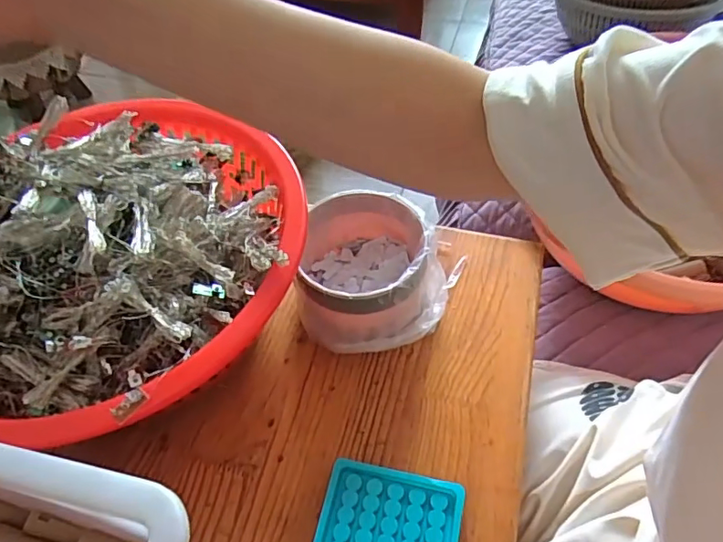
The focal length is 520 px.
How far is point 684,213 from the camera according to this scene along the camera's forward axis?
245 mm

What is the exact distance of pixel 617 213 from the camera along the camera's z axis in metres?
0.267

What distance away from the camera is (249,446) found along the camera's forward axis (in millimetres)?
416

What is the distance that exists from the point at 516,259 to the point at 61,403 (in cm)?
40.0

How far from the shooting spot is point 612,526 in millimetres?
358

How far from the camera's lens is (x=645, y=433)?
0.397 metres

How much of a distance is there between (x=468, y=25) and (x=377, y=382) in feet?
5.986

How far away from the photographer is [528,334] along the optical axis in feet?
1.523

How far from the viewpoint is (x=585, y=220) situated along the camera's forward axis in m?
0.275

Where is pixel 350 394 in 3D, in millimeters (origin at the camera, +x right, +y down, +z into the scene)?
(-9, 104, 439)

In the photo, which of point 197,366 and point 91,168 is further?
point 91,168

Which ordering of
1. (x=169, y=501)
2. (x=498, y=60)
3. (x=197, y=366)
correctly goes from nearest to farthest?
(x=169, y=501) < (x=197, y=366) < (x=498, y=60)

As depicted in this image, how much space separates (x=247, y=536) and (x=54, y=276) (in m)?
0.228

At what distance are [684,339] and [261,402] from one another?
0.437m

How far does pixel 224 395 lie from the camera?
447 millimetres

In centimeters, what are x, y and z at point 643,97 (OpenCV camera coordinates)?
(12.0, -7.4, 21.9)

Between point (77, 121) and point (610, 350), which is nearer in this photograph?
point (77, 121)

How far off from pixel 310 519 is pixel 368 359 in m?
0.135

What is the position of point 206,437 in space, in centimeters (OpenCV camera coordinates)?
(-12.6, 13.5, 42.4)

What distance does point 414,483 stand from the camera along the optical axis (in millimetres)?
377

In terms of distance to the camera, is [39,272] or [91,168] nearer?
[39,272]

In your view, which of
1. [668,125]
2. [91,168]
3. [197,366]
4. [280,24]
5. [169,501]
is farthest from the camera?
[91,168]

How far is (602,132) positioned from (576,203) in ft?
0.148
